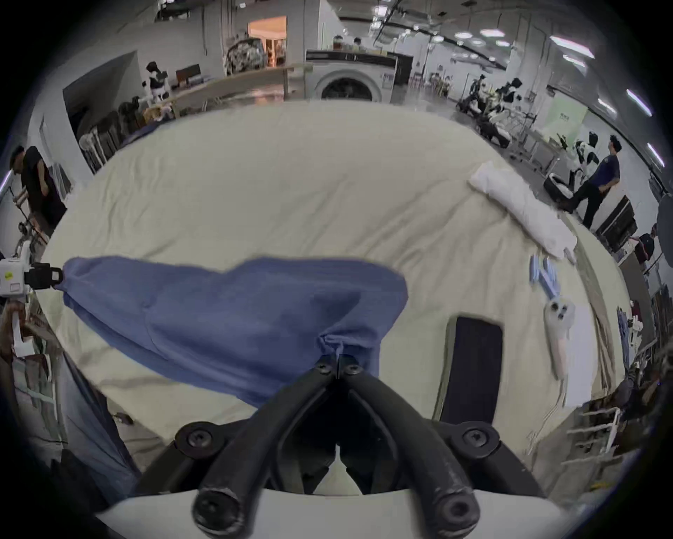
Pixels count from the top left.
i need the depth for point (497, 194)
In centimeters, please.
about 31.9 centimeters
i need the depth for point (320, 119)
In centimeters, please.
about 49.6 centimeters
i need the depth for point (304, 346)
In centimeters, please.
about 16.6 centimeters
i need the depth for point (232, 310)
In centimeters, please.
about 18.8 centimeters
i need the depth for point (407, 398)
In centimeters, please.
about 16.1 centimeters
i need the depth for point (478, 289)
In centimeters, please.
about 22.4 centimeters
